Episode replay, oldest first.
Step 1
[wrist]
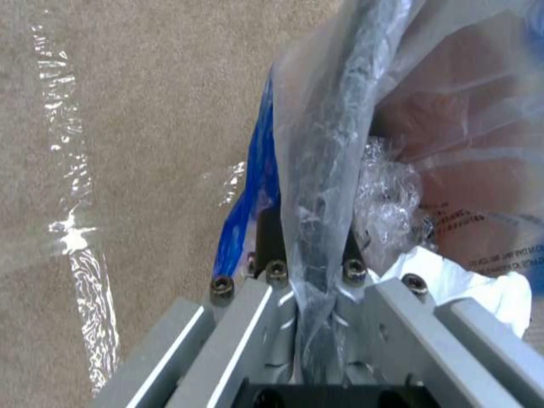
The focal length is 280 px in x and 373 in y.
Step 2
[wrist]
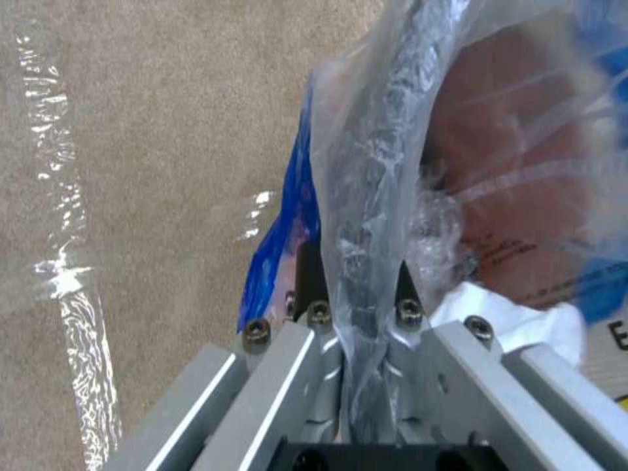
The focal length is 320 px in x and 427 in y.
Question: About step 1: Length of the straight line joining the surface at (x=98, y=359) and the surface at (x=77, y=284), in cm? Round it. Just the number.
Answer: 8

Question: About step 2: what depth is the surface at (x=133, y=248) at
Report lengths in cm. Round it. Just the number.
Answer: 38

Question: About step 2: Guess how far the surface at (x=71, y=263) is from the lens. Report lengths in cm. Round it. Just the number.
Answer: 37

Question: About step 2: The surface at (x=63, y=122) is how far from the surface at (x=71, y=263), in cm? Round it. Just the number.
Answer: 13

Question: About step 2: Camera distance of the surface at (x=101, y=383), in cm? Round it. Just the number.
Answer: 36

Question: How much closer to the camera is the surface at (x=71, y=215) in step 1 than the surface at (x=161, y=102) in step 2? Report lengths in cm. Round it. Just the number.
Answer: 5

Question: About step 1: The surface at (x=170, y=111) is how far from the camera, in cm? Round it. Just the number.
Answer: 40

